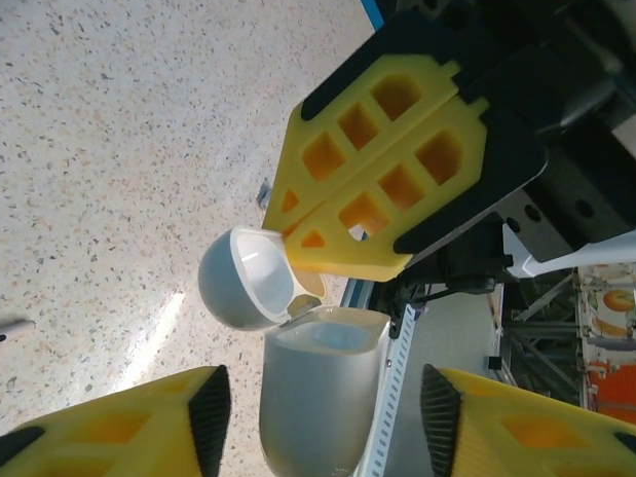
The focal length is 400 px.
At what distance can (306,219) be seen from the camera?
10.4 cm

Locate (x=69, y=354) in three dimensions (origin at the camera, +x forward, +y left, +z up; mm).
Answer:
(211, 132, -62)

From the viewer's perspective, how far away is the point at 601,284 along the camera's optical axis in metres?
3.40

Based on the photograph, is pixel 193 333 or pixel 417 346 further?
pixel 417 346

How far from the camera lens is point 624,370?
289.1 centimetres

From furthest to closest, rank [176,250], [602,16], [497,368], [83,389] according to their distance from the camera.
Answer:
[497,368] > [176,250] > [83,389] > [602,16]

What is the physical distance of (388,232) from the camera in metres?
0.10

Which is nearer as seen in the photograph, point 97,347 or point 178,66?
point 97,347

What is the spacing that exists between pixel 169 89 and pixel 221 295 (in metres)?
0.25

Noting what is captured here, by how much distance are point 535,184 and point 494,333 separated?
90.0 centimetres

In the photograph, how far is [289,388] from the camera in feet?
0.23

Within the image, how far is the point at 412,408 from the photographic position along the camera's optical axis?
0.53 m

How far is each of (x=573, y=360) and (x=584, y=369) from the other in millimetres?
277

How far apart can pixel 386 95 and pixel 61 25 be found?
0.721 feet

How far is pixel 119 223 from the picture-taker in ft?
0.79

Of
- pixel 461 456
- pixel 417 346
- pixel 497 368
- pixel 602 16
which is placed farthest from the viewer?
pixel 497 368

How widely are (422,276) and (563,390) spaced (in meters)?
3.52

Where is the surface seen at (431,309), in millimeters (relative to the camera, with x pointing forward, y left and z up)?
(621, -176, -111)

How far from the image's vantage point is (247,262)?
8.2 cm

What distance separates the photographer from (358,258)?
0.10 m

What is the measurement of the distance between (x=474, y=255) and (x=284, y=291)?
0.39 meters

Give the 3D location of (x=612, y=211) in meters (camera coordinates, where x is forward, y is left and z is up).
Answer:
(0.105, -0.078, 0.007)

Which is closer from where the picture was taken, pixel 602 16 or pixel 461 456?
pixel 461 456
